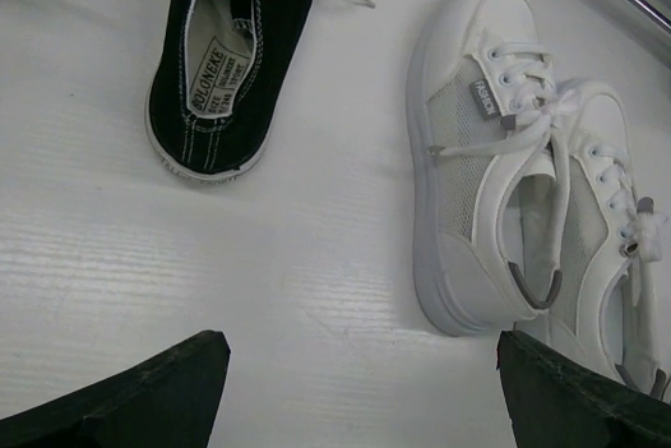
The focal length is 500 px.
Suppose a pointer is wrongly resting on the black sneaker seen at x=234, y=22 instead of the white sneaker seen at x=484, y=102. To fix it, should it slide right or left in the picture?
right
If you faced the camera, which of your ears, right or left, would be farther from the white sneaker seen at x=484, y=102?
right
